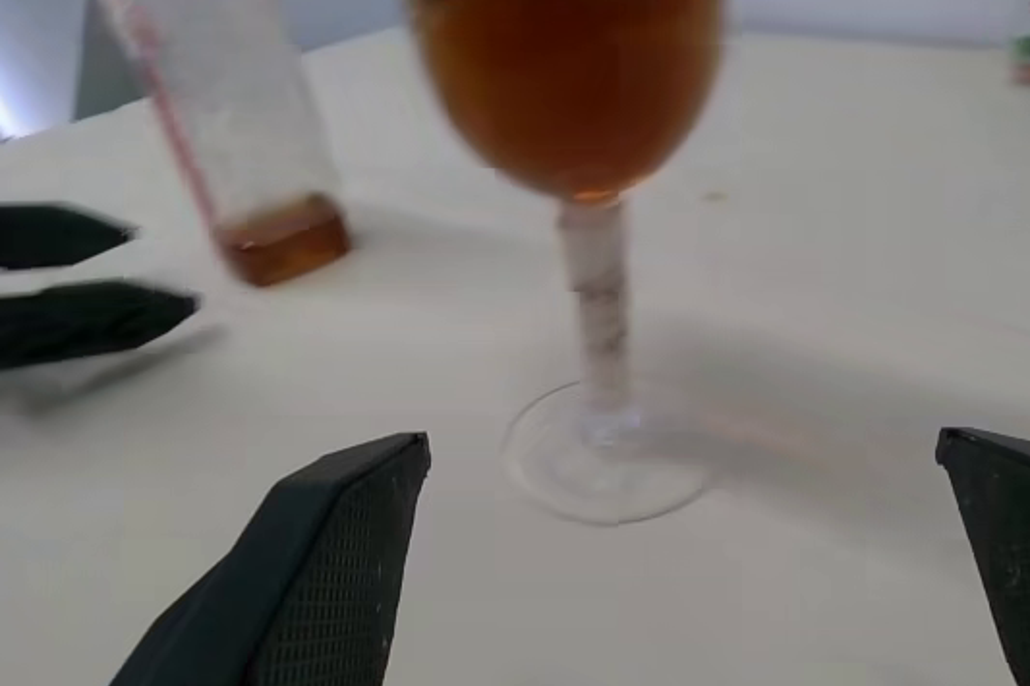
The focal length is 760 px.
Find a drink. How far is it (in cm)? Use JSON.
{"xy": [621, 85], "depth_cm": 15.6}
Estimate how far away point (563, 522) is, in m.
0.207
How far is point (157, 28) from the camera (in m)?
0.281
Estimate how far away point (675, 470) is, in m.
0.219
